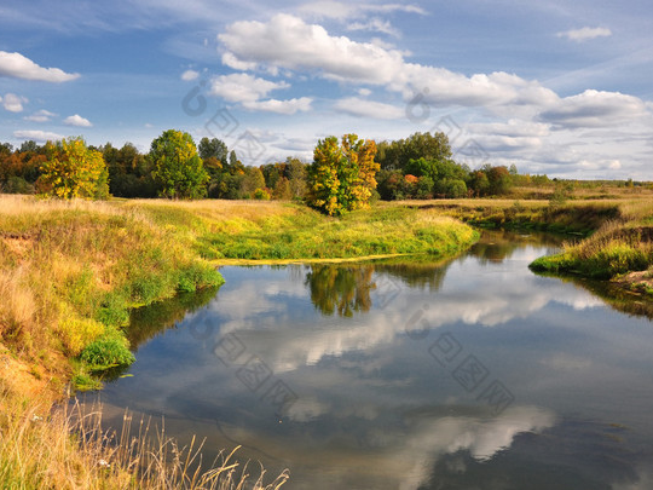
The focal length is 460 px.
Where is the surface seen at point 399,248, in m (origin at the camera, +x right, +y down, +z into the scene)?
(5.29, 0.26, 33.33)

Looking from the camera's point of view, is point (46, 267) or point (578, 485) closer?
point (578, 485)

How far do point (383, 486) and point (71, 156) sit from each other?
164 feet

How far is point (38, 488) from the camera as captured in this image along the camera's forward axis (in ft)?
15.0

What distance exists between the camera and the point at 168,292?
18.2 m

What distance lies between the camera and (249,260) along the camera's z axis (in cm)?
2737

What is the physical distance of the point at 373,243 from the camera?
32.8 metres

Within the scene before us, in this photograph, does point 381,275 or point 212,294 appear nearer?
point 212,294

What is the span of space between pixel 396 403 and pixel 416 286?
12609 millimetres

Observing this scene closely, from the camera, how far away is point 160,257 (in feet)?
62.1

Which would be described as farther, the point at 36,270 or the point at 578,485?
the point at 36,270

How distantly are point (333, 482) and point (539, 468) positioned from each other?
11.1ft

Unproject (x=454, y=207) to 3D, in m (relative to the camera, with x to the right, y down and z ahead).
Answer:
(20.25, -5.94, 72.93)

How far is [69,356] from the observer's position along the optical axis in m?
11.1

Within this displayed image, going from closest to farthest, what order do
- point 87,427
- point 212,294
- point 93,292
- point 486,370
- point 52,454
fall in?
point 52,454, point 87,427, point 486,370, point 93,292, point 212,294

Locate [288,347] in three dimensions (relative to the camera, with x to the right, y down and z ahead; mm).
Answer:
(-1066, 2898, 13142)

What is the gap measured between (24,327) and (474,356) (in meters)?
11.0

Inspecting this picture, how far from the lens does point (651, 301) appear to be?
18.1 m

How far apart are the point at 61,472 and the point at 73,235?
44.0ft

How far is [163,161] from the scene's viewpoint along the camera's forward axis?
6294 centimetres

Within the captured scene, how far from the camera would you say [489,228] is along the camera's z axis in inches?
2274

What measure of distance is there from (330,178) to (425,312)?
123 ft

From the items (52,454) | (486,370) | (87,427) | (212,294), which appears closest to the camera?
(52,454)
